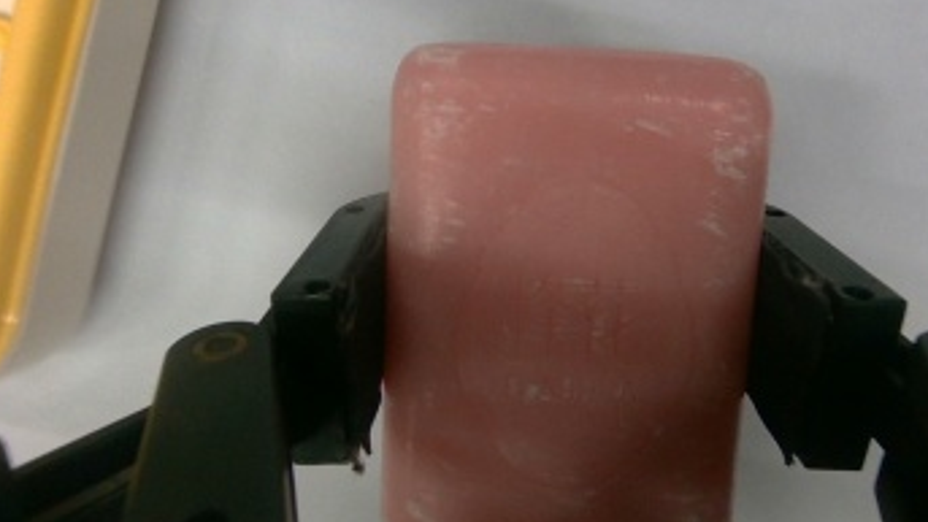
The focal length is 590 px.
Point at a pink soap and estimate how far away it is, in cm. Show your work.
Pixel: (583, 155)
Opposite edges: (391, 287), (750, 303)
Span in the image = √((750 - 391)² + (303 - 287)²) = 359 px
True span ≈ 4.3 cm
Depth = focal length × true span / span in the image = 590 × 4.3 / 359 = 7.1 cm
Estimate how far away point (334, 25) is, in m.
0.14
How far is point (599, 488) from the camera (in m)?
0.07
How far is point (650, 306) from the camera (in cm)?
6.8
